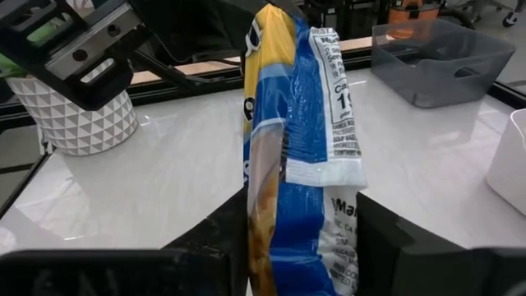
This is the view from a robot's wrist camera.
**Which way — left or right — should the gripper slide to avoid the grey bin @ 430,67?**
left

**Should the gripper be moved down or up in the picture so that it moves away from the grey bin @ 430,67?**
down

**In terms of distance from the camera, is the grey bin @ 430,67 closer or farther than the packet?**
farther

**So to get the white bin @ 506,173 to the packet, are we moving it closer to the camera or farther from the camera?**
closer

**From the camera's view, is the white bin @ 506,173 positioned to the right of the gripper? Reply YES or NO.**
YES

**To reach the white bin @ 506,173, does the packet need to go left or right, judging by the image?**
right

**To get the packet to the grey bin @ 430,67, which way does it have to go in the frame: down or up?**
up

